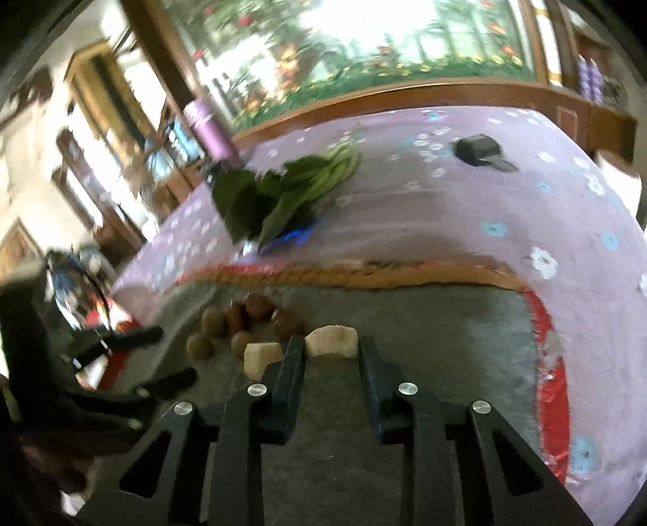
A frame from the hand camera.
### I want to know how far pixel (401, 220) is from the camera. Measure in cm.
About 21.6 cm from the camera.

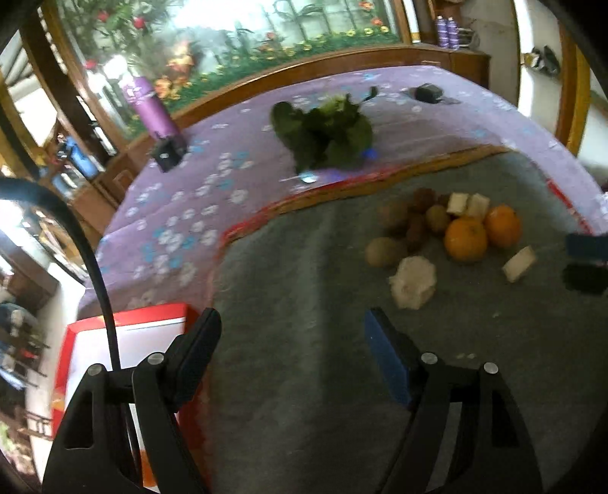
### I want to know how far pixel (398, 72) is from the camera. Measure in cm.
About 41.5 cm from the camera.

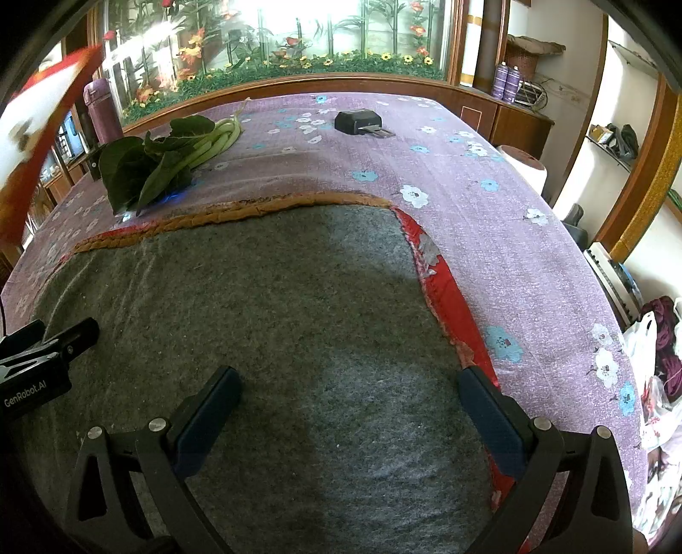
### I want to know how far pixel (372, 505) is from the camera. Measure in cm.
About 7.8 cm from the camera.

